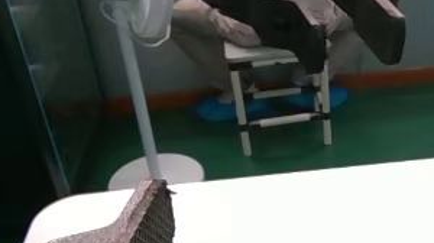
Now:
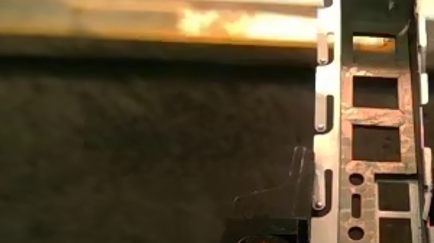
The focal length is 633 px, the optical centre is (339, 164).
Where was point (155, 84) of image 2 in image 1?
out of view
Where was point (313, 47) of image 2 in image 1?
out of view
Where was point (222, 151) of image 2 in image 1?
out of view
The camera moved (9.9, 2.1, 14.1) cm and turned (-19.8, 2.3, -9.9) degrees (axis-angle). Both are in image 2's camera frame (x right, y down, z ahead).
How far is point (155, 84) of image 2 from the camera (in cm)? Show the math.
Match in image 1: out of view, so can't triangulate
Depth ≈ 41.0 cm
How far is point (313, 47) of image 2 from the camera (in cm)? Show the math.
Match in image 1: out of view, so can't triangulate
Depth ≈ 44.2 cm
